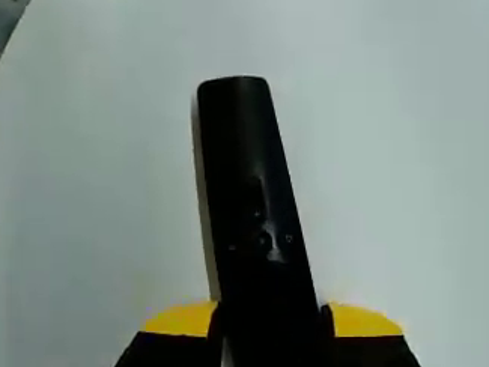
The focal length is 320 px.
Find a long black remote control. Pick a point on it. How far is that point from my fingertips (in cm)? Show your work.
Where the fingertips would meet: pixel (294, 278), depth ≈ 12.8 cm
Long black remote control: pixel (271, 313), depth ≈ 10.5 cm
Ahead = object depth - fingertip depth = 10.5 - 12.8 = -2.3 cm
Right of the fingertips ≈ -1.0 cm
Down from the fingertips ≈ 0.5 cm
Straight-line distance = sqrt(ahead^2 + right^2 + down^2) = sqrt((-2.3)^2 + (-1.0)^2 + 0.5^2) = 2.6 cm
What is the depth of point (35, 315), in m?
0.112
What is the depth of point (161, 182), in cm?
14.8
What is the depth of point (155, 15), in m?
0.201
